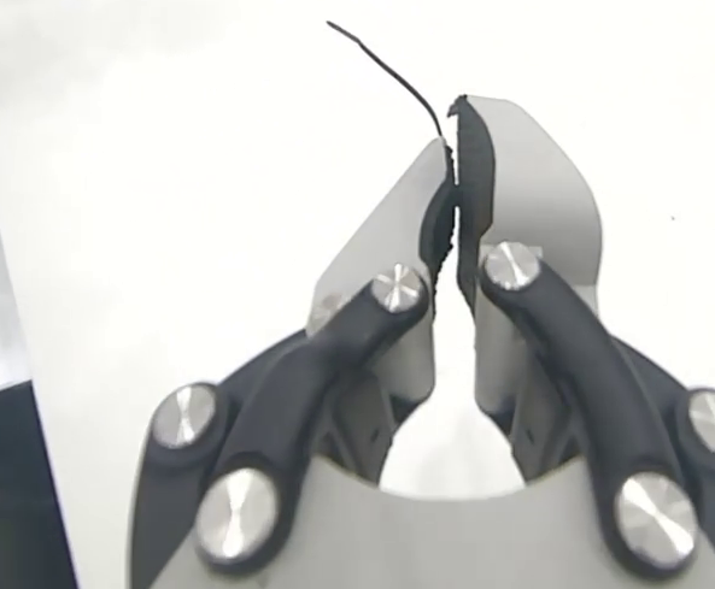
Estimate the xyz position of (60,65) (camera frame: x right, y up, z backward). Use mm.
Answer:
(-204, 163, -396)

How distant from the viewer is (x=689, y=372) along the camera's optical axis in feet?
0.968

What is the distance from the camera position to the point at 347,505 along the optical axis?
0.074 meters

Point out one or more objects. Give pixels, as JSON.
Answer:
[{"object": "zip tie", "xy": [384, 65]}]

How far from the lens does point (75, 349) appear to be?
33.6 centimetres

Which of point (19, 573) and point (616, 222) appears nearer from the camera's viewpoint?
point (616, 222)

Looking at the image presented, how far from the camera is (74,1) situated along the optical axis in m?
0.414

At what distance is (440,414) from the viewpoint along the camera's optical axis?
1.006 ft

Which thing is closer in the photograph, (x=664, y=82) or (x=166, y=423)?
(x=166, y=423)

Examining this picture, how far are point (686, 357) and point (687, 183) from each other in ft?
0.375

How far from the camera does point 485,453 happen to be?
0.299 metres

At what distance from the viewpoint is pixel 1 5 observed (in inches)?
16.44

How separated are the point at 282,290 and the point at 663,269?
0.228m

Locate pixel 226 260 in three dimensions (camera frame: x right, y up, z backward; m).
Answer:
(-0.071, 0.023, -0.343)

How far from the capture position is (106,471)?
0.317m

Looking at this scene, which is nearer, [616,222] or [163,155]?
[616,222]

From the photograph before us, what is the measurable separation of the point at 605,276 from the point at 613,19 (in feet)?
0.713

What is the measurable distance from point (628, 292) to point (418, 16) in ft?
0.832
